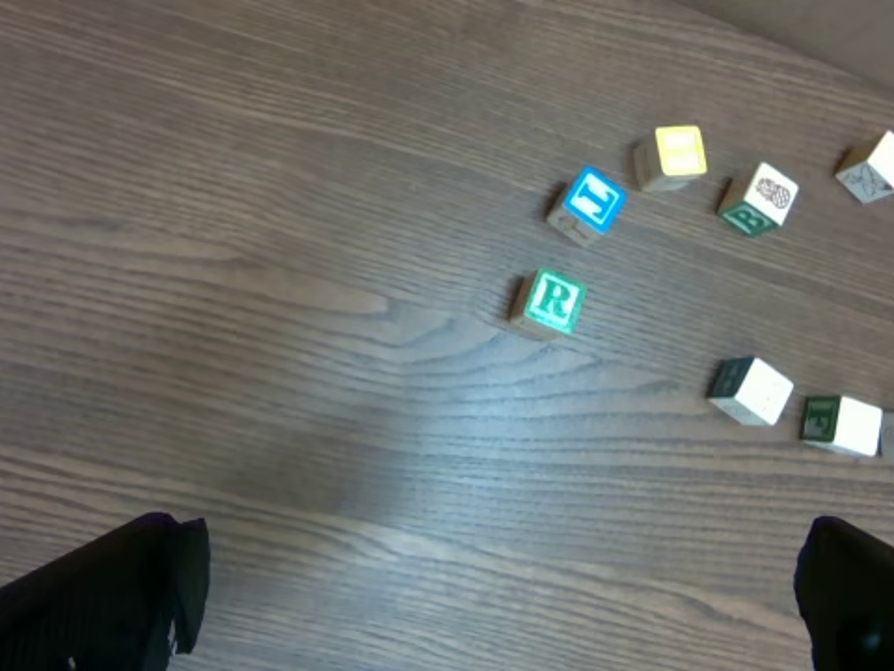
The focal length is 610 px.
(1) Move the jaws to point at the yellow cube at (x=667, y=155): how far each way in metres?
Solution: Move the gripper 0.114 m to the right and 0.011 m up.
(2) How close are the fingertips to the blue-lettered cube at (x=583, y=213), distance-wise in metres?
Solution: 0.277 m, roughly.
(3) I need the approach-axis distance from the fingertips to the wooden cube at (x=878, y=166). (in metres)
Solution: Around 0.334 m forward.
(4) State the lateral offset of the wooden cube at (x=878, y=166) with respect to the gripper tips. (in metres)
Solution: Just about 0.265 m to the right.
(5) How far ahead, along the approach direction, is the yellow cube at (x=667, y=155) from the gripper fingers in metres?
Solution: Estimated 0.301 m.
